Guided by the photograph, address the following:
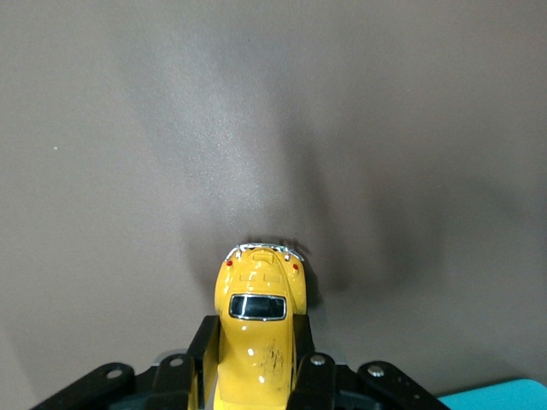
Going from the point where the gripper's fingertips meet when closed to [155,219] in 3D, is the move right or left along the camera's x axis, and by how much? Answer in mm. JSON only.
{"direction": "left", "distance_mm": 54}

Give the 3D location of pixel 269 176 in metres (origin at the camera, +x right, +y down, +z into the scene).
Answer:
(-0.003, -0.017, 0.171)

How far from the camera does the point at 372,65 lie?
15.8cm

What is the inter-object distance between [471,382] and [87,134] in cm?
24.9

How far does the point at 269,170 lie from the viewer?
17.0 centimetres

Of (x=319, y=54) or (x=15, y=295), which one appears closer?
(x=319, y=54)

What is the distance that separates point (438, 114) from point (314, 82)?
6.2 cm

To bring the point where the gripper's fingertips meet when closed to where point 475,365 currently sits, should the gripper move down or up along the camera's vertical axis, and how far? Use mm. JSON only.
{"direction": "down", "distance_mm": 25}

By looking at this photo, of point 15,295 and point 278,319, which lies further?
point 15,295

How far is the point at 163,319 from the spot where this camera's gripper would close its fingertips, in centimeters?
5.9

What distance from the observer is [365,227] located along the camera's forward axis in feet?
0.566

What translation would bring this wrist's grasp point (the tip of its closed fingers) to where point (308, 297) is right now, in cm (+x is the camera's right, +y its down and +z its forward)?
(2.8, -1.4, 1.7)

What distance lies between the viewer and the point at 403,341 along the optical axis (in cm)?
18.2

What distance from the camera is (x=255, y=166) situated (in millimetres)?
170

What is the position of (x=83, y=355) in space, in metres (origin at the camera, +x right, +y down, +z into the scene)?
(-0.115, 0.087, 0.195)

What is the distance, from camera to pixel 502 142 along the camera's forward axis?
0.161 m

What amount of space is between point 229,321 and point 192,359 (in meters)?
0.031

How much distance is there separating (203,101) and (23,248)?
0.434ft

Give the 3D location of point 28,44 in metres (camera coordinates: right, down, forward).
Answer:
(-0.124, -0.082, 0.166)

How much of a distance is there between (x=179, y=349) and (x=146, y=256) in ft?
0.187

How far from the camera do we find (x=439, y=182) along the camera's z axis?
166mm

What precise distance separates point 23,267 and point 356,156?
0.195 metres

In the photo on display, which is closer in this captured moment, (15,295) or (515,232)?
(515,232)

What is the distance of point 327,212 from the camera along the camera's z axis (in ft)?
0.565

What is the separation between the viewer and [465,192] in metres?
0.166
